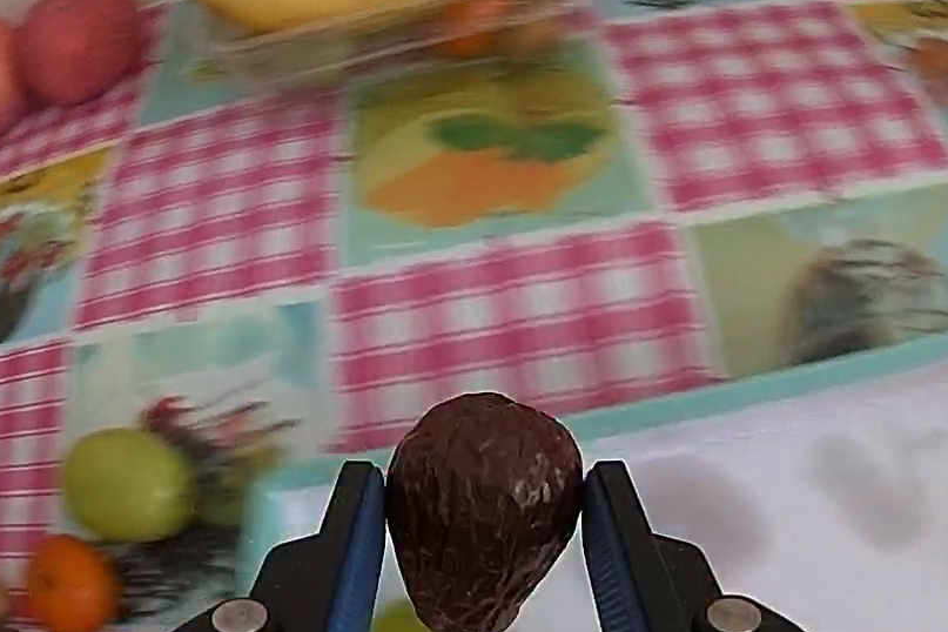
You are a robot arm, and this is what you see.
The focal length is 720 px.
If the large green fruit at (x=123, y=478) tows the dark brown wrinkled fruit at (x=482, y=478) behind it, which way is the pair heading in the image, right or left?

left

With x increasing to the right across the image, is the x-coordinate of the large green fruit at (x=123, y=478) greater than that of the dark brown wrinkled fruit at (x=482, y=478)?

no

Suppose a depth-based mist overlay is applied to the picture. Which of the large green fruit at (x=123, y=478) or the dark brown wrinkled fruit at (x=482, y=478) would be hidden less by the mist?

the dark brown wrinkled fruit

